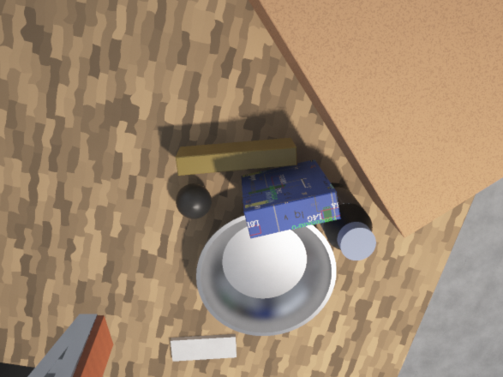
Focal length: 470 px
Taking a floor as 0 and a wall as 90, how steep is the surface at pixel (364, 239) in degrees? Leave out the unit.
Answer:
0
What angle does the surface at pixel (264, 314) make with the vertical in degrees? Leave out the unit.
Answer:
38
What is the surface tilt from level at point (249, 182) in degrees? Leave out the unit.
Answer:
90
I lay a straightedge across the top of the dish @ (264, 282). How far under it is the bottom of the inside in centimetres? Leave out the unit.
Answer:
3
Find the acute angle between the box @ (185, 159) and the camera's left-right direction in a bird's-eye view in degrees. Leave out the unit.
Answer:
5
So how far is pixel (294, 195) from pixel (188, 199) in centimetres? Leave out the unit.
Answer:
11
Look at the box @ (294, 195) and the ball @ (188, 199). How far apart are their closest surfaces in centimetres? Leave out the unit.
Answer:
3
